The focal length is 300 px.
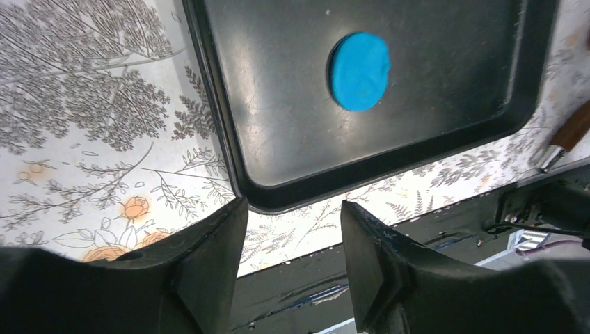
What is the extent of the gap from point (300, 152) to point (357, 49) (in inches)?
3.86

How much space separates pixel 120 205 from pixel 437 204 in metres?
0.34

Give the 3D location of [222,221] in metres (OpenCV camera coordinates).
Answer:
(-0.027, 0.019, 0.109)

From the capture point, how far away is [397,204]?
0.34m

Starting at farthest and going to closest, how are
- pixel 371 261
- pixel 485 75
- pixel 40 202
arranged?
pixel 485 75 → pixel 40 202 → pixel 371 261

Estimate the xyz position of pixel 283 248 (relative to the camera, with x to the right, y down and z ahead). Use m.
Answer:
(-0.013, 0.078, 0.301)

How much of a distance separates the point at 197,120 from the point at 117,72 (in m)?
0.06

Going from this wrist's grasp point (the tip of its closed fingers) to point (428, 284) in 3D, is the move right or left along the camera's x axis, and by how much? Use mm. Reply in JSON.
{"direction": "right", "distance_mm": 26}

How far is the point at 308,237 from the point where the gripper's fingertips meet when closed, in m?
0.17

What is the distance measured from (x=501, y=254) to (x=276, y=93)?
0.44 meters

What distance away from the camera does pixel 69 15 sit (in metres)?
0.18

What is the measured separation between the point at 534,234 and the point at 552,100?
221 millimetres

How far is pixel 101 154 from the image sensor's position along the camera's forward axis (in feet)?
0.69

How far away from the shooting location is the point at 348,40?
9.51 inches

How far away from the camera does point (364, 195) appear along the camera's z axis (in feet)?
1.04

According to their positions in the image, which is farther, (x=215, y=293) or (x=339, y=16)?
(x=339, y=16)

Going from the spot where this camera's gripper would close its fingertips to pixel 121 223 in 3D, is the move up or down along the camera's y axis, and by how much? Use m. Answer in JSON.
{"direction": "down", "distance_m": 0.023}

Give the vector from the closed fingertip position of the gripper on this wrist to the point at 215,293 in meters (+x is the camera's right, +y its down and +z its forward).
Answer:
(-0.025, 0.022, -0.051)

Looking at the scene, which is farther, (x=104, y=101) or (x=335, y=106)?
(x=335, y=106)

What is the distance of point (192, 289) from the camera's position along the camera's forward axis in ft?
0.25

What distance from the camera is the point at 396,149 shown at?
30.7 cm

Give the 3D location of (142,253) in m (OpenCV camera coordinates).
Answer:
(-0.042, 0.023, 0.080)

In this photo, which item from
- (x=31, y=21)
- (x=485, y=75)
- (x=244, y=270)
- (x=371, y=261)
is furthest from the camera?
(x=485, y=75)

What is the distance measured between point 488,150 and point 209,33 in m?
0.34

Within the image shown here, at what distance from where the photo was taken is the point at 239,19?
0.694 feet

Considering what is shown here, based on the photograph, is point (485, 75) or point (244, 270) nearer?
point (244, 270)

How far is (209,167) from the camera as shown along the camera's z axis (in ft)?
0.80
